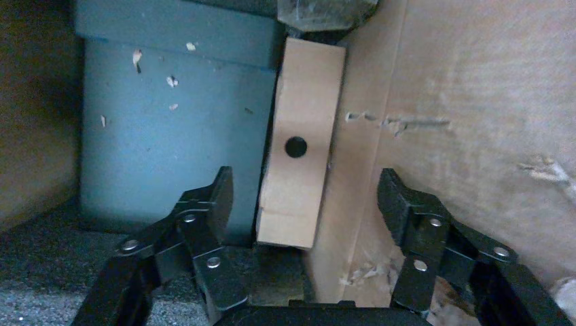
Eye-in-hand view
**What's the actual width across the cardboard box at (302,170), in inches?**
1.9 in

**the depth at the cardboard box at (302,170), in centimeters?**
24.9 cm

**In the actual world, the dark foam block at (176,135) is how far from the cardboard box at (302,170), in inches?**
4.9 in

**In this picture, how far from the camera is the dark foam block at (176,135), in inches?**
10.9 in

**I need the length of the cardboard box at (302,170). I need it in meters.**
0.171 m

